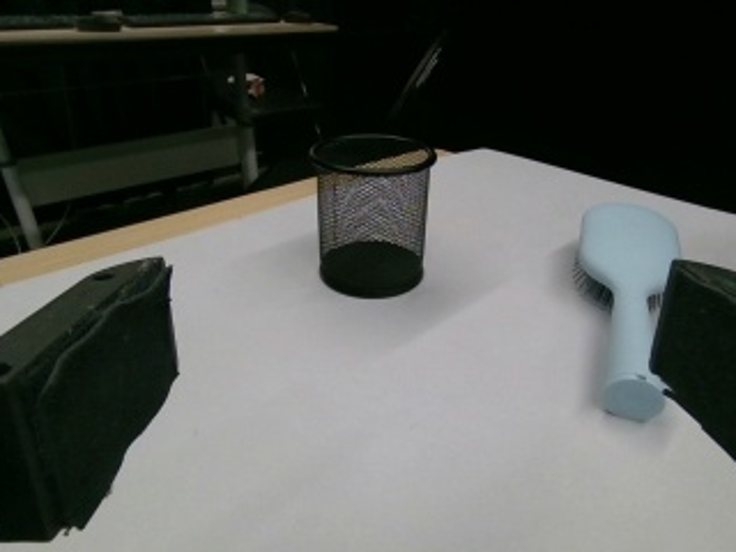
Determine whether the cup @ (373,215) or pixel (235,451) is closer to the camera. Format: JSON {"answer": "pixel (235,451)"}
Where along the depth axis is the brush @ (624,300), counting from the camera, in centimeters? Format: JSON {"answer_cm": 31.6}
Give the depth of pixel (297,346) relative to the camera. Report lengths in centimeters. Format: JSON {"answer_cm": 32.2}
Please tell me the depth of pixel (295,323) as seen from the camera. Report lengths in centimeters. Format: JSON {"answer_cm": 34.4}
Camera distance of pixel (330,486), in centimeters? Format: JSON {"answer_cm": 23.2}
